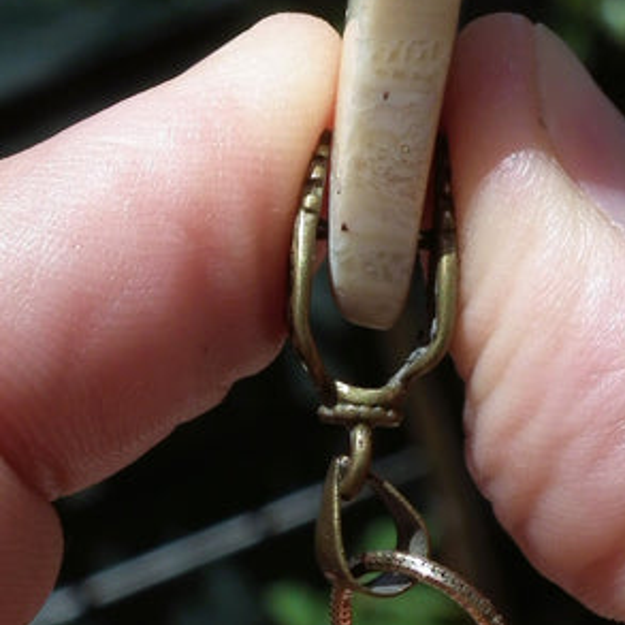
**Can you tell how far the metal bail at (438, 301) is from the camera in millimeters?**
141

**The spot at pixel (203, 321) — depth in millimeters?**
147

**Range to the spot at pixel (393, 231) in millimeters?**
138

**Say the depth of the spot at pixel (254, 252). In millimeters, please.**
146

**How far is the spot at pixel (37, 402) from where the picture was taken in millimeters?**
143

